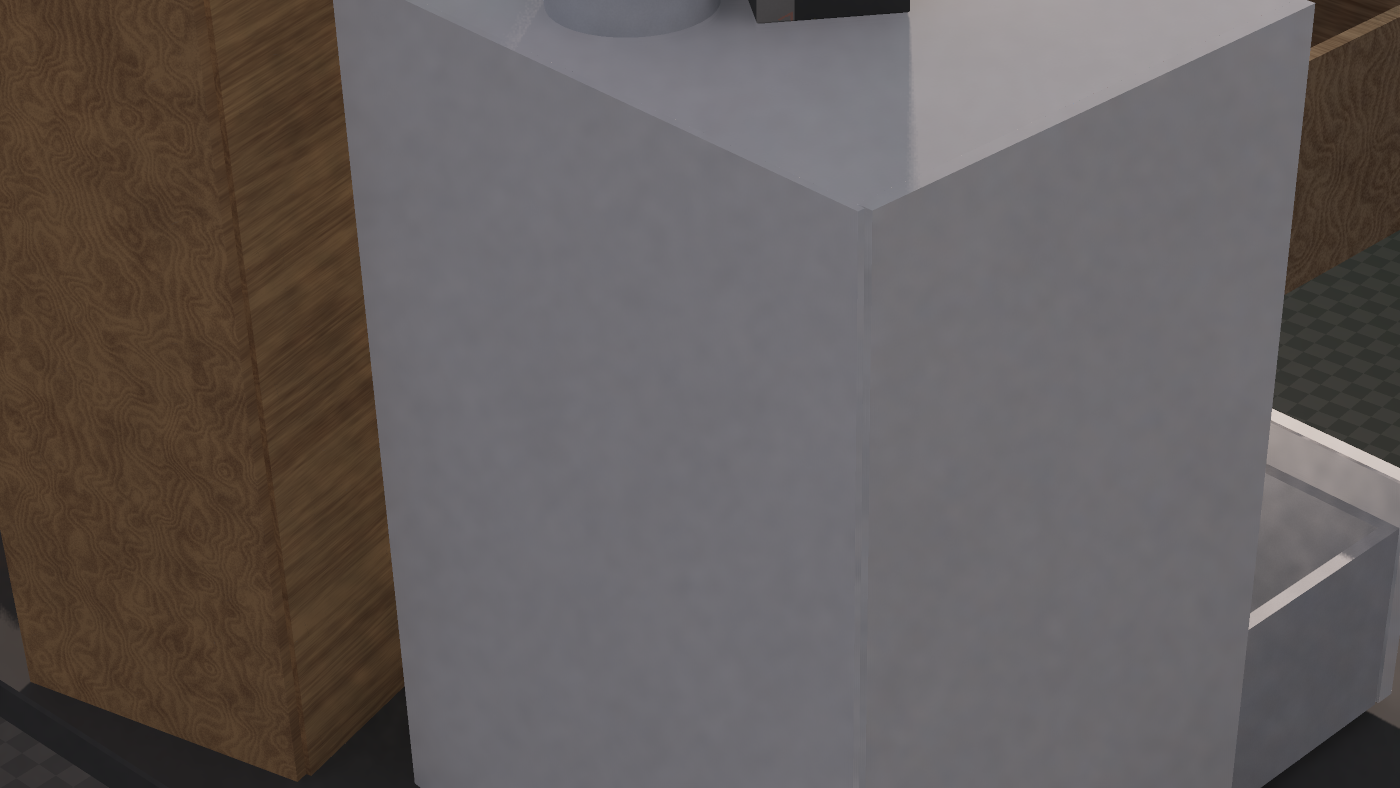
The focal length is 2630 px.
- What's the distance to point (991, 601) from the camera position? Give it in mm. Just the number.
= 1115
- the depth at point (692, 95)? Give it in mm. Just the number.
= 1048
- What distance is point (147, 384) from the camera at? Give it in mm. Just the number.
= 1328
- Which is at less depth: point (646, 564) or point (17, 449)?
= point (646, 564)
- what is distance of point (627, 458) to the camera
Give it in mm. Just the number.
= 1140
